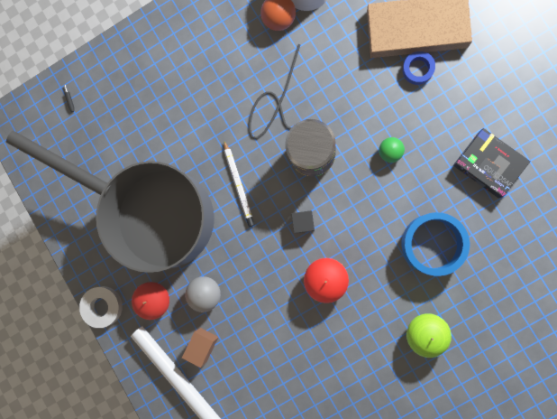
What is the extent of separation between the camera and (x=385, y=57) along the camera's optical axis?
1027mm

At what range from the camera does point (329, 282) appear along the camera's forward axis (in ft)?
3.120

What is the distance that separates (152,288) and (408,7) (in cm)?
60.0

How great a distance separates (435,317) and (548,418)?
23.6 centimetres

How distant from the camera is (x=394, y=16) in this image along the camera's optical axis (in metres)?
0.995

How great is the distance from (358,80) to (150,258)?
0.452 meters

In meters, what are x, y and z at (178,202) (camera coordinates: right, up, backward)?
(-0.166, 0.011, -1.040)

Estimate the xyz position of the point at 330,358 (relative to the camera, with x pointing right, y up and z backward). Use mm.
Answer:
(83, -238, -1008)

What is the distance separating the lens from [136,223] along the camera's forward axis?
1045 mm

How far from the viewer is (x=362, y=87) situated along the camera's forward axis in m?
1.027

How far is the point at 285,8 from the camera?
0.992 m

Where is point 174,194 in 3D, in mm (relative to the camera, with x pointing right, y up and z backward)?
(-174, 25, -1042)

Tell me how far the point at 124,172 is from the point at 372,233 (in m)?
0.405

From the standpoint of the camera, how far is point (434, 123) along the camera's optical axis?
1014 mm

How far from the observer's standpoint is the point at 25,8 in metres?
2.013

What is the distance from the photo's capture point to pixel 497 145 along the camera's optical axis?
3.196ft
